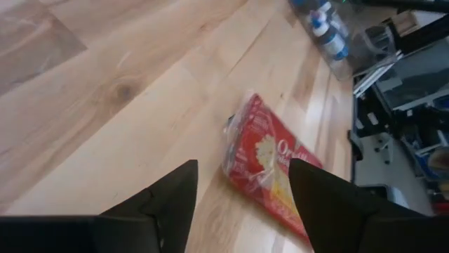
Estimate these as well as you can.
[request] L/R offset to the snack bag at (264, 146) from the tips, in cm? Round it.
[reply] 3 cm right
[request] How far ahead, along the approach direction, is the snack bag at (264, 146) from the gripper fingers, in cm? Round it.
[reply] 11 cm
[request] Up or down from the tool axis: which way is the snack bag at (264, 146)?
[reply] down
